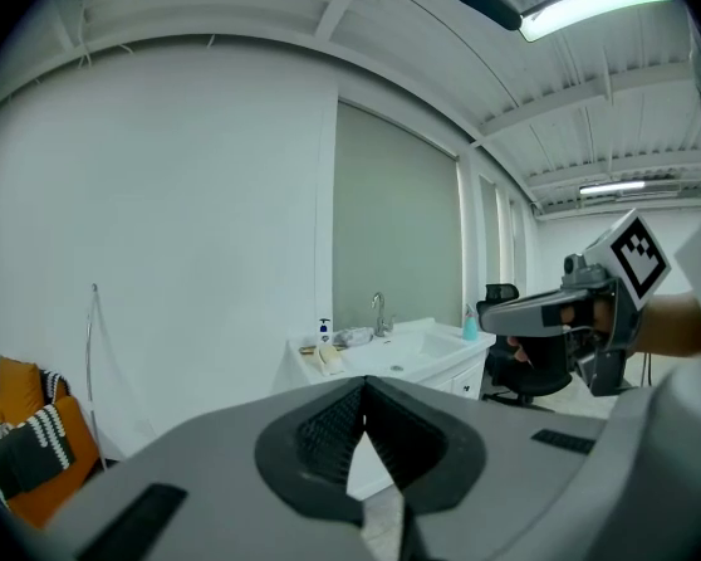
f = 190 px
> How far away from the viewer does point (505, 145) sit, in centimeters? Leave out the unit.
173.6
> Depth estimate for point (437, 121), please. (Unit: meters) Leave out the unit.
1.459
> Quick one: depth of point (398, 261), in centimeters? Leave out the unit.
145.1
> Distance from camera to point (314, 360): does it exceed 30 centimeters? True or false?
True
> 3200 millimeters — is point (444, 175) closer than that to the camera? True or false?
True
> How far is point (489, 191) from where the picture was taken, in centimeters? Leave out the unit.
215.3
